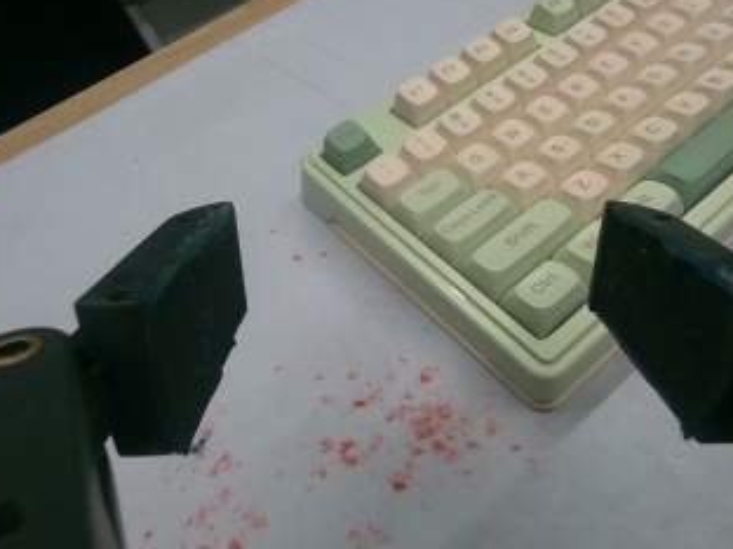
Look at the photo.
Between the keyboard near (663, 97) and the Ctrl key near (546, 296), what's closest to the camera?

the Ctrl key

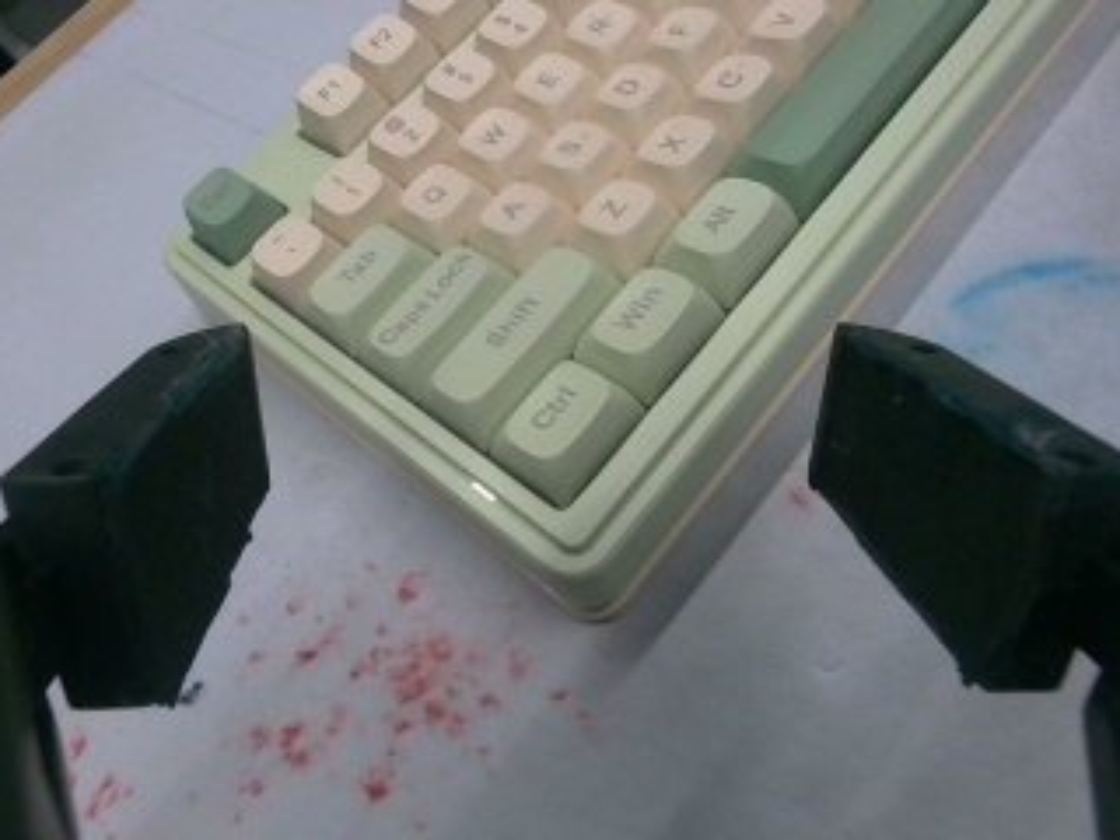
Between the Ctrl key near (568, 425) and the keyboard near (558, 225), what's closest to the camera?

the Ctrl key

